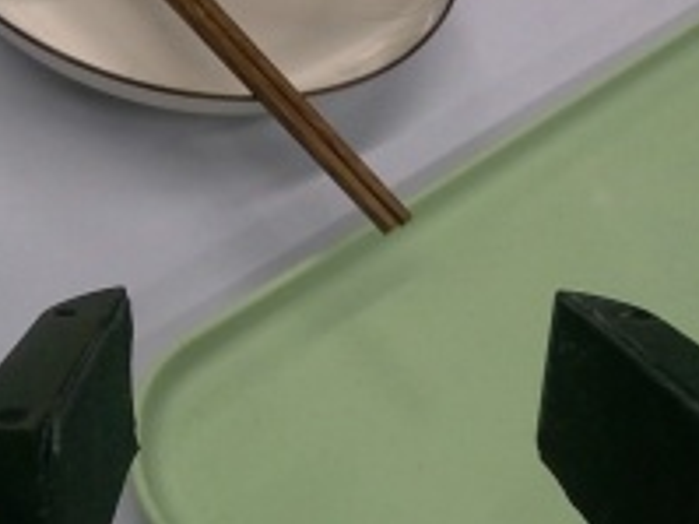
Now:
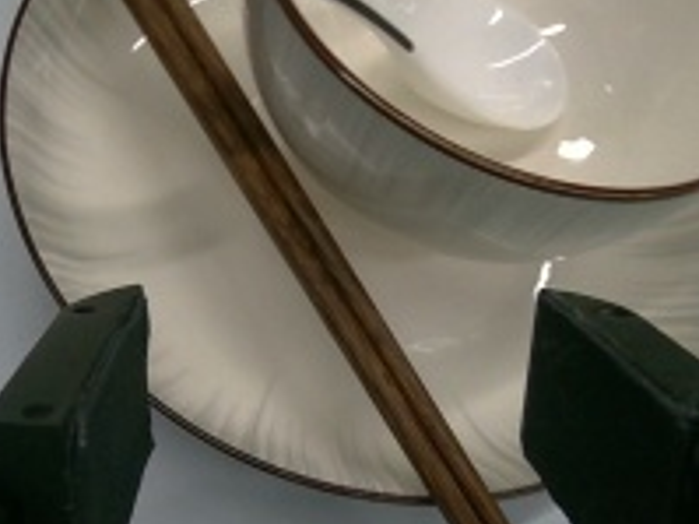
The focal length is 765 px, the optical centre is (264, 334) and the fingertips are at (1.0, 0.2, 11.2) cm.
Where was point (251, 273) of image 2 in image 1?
[112, 5]
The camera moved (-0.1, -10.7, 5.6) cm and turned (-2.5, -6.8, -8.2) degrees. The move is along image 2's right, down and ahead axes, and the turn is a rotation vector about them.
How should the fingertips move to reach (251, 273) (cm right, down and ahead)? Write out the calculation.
Same point in image 1: (112, 5)
Lens distortion: small
With the camera's turn undone = (112, 5) rotated by (2.5, 6.8, 8.2) degrees = (253, -43)
Disparity in y = -43 - 273 = -316 px
Pixels from centre = -43 - 334 = -377 px
Depth = (focal length · move down - pixels from centre · move ahead) / disparity = (765 · (-10.7) - (-377) · 5.6) / (-316) = (-8185.5 - (-2111.2)) / (-316) = -6074.3 / (-316) = 19.2 cm
Right of the camera = (x - centre x) · depth / focal length = (251 - 264) · 19.2 / 765 = -0.3 cm
Down from the camera = (y - centre y) · depth / focal length = (273 - 334) · 19.2 / 765 = -1.5 cm
Offset = (right, down, depth) - fingertips = (-0.3, -1.5, 19.2) - (1.0, 0.2, 11.2) = (-1.3, -1.7, 8.0) cm
Between the fingers? no
